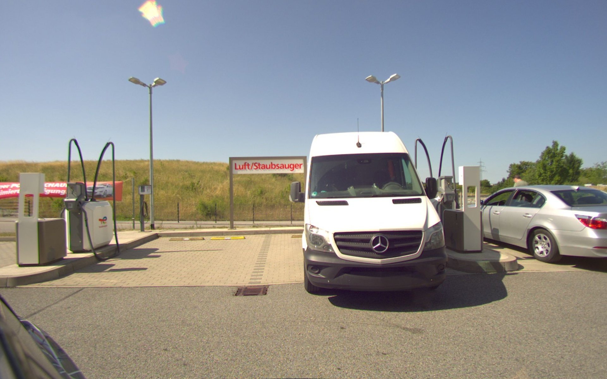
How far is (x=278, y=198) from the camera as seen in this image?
3629 cm

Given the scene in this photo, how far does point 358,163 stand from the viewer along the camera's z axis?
6.01m

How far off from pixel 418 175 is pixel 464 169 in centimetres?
173

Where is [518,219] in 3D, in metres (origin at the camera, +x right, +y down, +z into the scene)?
(4.79, 0.66, 6.86)

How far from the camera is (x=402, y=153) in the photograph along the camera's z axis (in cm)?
522

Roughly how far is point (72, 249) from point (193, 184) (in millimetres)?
29289

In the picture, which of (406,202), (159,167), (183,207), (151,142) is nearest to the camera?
(406,202)

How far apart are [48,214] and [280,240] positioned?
26.2 metres

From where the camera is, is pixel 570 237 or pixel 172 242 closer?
pixel 570 237

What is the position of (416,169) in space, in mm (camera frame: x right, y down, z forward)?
(1917, -303, 5157)

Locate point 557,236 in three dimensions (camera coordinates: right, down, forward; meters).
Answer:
(4.76, 0.86, 5.80)

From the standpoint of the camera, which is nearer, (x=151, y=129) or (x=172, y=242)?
(x=172, y=242)

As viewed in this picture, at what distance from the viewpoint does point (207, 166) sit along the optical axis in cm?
5833

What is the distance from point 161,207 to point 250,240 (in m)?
24.6

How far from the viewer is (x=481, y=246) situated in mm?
5972

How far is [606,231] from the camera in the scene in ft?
16.9

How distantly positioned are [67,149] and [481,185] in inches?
351

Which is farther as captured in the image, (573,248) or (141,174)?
(141,174)

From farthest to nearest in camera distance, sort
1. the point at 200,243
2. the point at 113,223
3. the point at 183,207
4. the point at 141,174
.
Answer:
the point at 141,174
the point at 183,207
the point at 200,243
the point at 113,223

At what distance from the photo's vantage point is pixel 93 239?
6.94 m

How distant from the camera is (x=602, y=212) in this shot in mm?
5199

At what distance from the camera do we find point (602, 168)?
251ft

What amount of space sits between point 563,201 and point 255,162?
794cm
